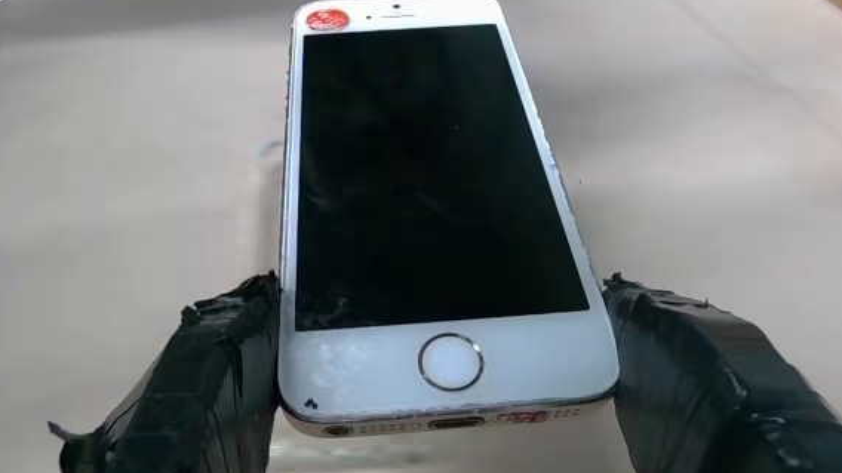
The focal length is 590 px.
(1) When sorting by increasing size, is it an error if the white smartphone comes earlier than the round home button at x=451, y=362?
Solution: yes
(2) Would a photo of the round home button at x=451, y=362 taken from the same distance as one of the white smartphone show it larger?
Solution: no
